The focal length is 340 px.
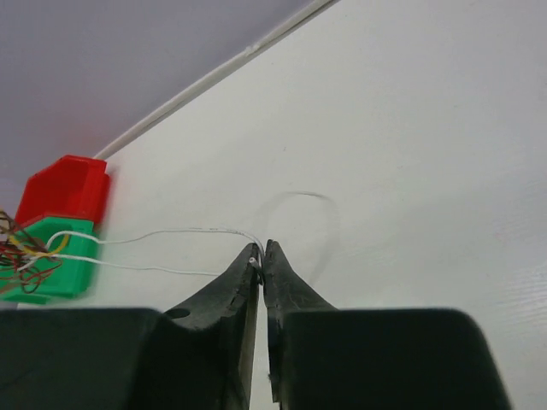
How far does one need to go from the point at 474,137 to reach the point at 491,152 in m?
0.02

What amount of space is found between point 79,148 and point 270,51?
0.46 m

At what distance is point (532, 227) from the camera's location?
246 millimetres

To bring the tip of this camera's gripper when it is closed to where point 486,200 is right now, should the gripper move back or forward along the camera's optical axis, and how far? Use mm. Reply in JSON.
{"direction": "forward", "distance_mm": 120}

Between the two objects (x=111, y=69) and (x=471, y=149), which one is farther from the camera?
(x=111, y=69)

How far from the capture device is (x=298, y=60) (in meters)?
0.46

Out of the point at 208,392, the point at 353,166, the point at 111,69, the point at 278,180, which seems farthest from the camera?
the point at 111,69

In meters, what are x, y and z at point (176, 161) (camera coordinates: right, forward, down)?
(-0.154, 0.528, -0.071)

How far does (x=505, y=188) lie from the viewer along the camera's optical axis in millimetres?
265

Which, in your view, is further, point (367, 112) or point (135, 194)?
point (135, 194)

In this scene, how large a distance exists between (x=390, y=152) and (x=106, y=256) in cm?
45.8

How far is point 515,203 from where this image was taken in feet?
0.84

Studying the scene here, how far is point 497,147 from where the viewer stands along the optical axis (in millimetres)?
279

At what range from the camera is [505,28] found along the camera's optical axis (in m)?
0.31

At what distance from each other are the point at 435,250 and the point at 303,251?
0.12 m

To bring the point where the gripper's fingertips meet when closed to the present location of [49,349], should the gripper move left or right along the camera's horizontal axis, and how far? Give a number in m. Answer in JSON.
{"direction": "left", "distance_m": 0.016}

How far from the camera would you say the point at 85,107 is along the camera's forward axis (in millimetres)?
609

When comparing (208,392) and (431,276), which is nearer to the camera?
(208,392)

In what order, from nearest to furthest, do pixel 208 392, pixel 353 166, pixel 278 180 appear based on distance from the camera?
pixel 208 392 → pixel 353 166 → pixel 278 180

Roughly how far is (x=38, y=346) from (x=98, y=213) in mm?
639

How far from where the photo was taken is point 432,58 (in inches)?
13.49

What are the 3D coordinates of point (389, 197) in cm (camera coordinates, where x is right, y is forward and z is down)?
(10.7, 31.5, -0.9)

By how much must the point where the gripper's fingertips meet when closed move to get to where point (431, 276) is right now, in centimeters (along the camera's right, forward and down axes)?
(13.1, 12.2, 3.7)

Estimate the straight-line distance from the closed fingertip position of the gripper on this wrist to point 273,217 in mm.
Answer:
234

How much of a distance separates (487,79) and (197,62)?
433 millimetres

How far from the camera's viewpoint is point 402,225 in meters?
0.30

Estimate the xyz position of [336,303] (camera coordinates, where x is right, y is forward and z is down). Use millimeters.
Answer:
(15, 81, 23)
